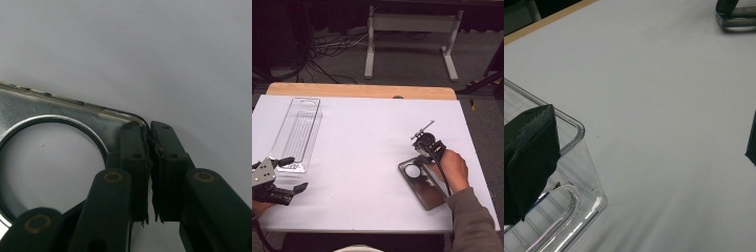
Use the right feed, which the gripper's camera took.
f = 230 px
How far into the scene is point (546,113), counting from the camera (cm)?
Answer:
It's 9.0 cm away.
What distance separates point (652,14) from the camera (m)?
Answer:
The camera is 0.421 m from point (652,14).
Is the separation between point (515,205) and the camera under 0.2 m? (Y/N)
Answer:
Y
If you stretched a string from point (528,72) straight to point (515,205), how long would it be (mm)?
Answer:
Just about 292 mm.
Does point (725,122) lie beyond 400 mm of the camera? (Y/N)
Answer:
N
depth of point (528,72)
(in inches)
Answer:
It's about 12.7 in away.
